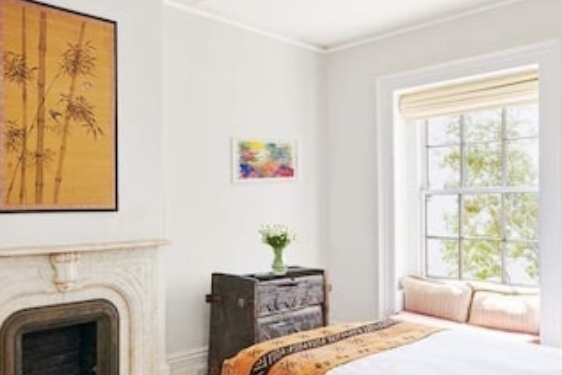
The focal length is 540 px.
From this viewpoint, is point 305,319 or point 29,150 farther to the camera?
point 305,319

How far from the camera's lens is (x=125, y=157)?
11.0 feet

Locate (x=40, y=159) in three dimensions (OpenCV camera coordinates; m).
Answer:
(-1.36, -0.16, 2.85)

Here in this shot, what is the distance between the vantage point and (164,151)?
3.69 meters

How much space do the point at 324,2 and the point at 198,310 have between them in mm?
2466

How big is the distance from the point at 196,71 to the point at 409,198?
222 cm

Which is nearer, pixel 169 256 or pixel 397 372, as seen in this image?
pixel 397 372

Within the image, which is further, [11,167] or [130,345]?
[130,345]

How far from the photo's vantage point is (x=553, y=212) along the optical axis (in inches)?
159

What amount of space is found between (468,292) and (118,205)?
2.90m

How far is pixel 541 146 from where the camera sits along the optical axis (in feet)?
13.5

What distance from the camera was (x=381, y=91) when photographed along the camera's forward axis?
4.95 meters

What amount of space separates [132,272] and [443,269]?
2863mm

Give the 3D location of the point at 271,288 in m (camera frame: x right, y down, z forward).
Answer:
(-0.09, 0.72, 3.82)

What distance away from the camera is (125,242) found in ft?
10.4

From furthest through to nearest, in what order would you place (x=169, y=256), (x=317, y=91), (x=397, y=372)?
(x=317, y=91) → (x=169, y=256) → (x=397, y=372)

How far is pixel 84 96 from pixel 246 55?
1744mm

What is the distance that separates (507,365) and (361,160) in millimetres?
2551

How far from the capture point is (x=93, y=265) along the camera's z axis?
3019mm

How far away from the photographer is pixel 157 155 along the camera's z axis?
3.53m

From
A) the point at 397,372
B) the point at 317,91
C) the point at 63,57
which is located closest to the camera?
the point at 397,372

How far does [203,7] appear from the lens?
4.10 m

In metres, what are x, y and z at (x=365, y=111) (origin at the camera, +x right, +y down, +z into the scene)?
(0.70, -0.67, 5.04)
